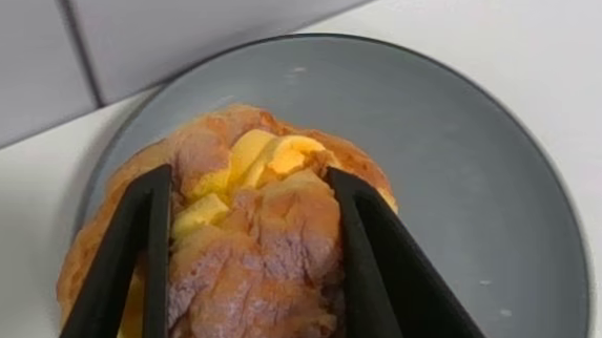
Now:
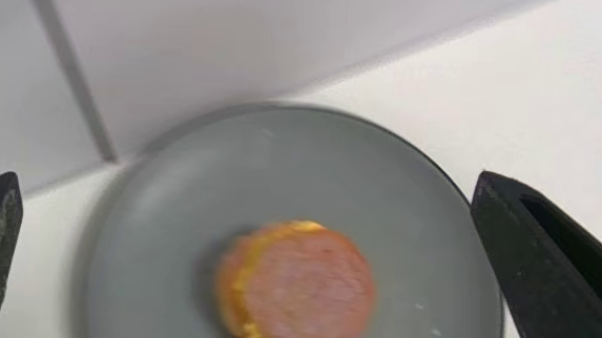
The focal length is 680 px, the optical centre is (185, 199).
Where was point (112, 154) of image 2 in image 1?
[103, 99]
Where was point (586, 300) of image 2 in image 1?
on the gripper
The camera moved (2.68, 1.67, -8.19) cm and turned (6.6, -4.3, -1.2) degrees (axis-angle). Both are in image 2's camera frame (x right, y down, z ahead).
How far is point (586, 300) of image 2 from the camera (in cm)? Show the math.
Same point in image 1: it moves with the camera, so can't triangulate
Depth by eye ≈ 9.0 cm
